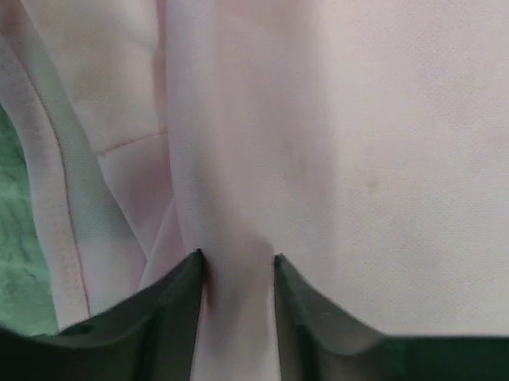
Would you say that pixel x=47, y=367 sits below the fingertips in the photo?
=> Yes.
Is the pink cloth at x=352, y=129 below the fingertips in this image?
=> No.
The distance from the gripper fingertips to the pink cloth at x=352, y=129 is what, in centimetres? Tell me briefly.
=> The separation between the fingertips and the pink cloth at x=352, y=129 measures 7.0 centimetres.
